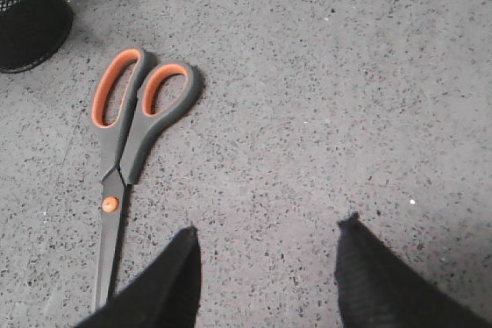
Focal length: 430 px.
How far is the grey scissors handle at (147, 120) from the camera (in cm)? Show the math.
Physical size ≈ 7.9 cm
Opposite edges: (121, 157), (188, 65)
Size in the image = √((188 − 121)² + (157 − 65)²) = 114 px
Distance = focal length × physical size / size in the image = 430 × 7.9 / 114 = 29.8 cm
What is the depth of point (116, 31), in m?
0.353
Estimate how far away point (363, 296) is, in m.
0.092
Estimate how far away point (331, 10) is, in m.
0.315
